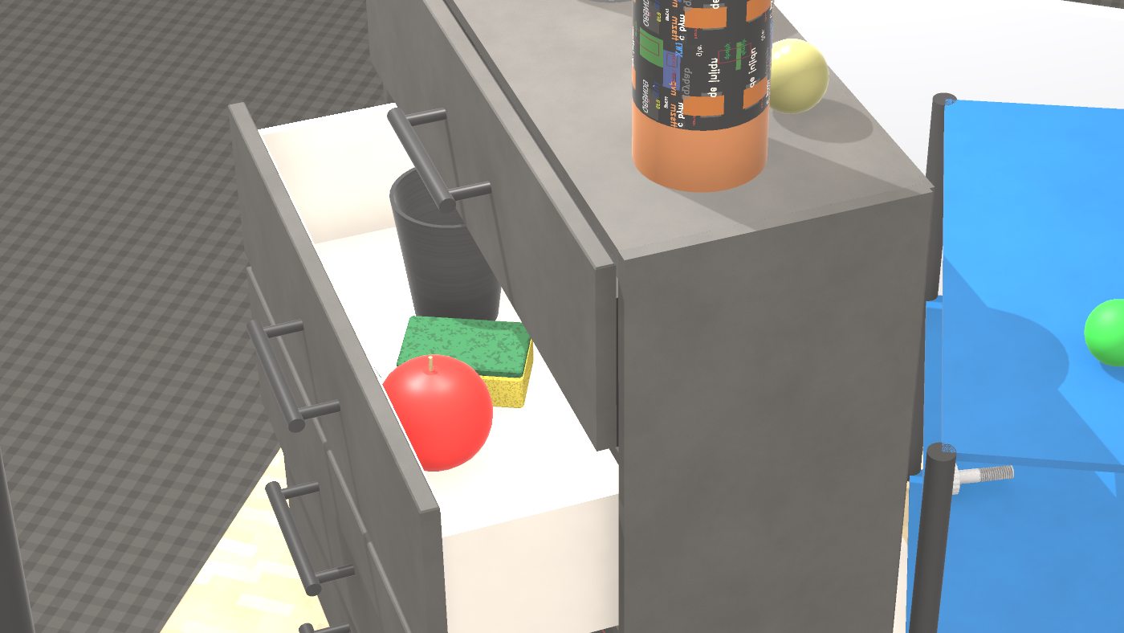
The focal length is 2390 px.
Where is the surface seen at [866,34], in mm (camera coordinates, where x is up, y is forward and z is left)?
(248, 2107, -268)

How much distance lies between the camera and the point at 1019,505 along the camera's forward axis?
1681 millimetres

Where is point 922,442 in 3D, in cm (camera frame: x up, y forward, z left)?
(-10.3, 196.7, -29.6)

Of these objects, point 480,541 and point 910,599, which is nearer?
point 480,541

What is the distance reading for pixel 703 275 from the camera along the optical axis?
128.7 centimetres

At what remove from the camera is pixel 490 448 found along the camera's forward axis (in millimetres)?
1572

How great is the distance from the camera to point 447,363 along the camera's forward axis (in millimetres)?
1533

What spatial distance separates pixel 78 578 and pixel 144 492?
0.16 metres

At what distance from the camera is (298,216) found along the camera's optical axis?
1.57 m

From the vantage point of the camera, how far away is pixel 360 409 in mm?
1441

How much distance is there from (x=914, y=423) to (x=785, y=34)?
23.01 inches

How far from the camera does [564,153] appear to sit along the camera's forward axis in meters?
1.35

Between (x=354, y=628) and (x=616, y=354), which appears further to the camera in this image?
(x=354, y=628)

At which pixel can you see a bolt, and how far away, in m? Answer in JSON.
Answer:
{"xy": [980, 475], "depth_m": 1.685}

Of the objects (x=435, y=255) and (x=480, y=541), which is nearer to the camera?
(x=480, y=541)

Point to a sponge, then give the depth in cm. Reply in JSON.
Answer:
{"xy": [478, 349], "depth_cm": 160.4}

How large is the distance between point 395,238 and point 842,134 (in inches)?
19.67

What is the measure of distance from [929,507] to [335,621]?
0.53 m

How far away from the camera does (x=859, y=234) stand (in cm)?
130.8
